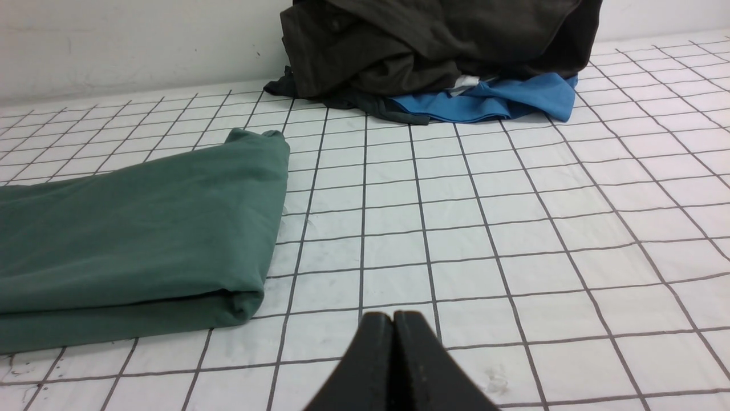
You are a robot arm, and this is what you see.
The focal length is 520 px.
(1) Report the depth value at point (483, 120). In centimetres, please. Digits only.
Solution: 56.3
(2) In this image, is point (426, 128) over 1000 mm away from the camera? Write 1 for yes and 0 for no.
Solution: 0
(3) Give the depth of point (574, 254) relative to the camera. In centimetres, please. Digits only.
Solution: 36.0
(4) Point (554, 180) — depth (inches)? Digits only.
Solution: 17.5
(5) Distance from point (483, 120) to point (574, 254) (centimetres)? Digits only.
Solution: 24.2
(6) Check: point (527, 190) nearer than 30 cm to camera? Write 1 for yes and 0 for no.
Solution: 0
